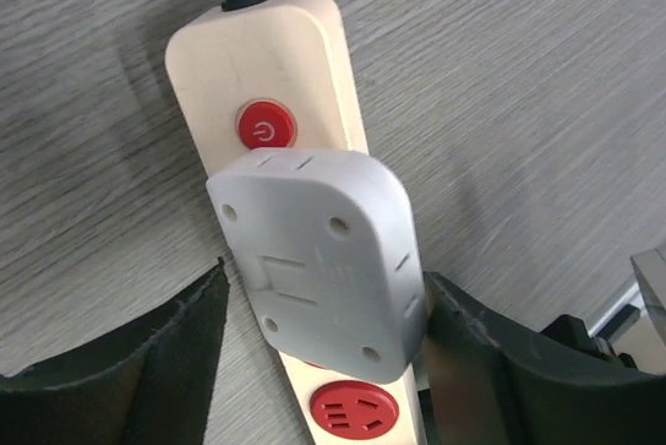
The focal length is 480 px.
**Question:** In a NumPy image array indexed as img[row, col] with row 0 at the top, is the row index of the red button near x=266, y=123 smaller than that of the white plug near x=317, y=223?
Options: yes | no
**Answer:** yes

**Question:** If you rotated this photo by 180 degrees, would the red button near x=266, y=123 be the lower of the two, compared with the white plug?
Options: yes | no
**Answer:** yes

